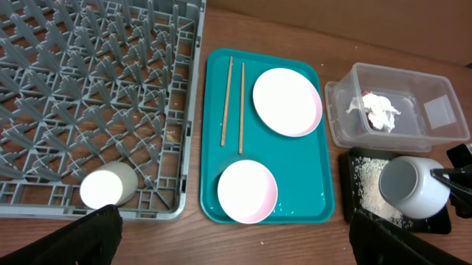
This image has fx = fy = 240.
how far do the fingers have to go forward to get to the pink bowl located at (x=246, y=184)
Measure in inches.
The pink bowl located at (x=246, y=184) is 12.5 in ahead.
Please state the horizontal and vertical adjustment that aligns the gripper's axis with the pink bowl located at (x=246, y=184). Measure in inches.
Aligning the claw with the pink bowl located at (x=246, y=184) in the gripper's frame takes 0.8 in right and 9.2 in down.
